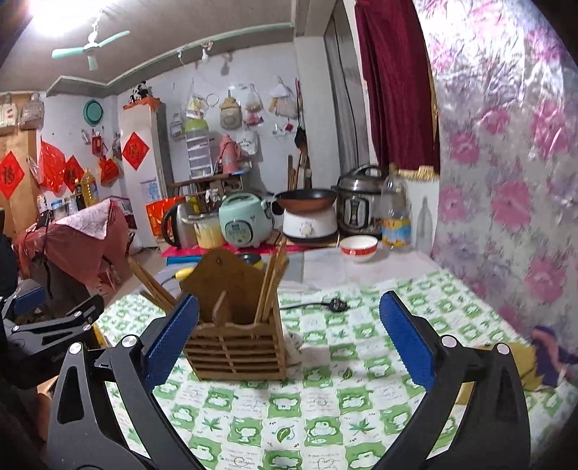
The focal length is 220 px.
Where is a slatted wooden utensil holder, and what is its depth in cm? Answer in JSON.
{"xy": [235, 336], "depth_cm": 25.2}
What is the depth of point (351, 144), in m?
2.118
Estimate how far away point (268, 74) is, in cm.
199.3
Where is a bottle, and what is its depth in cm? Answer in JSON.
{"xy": [396, 213], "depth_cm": 67.0}
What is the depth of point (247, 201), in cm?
89.0
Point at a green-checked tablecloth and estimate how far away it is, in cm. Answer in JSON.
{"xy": [325, 398], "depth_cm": 23.2}
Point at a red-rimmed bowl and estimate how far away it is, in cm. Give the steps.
Location: (358, 248)
Endpoints: (339, 249), (376, 249)
Apparent size = 376 - 339 = 37 px
Real size ≈ 11.5 cm
Depth = focal length * real size / apparent size = 220 * 11.5 / 37 = 68.4 cm
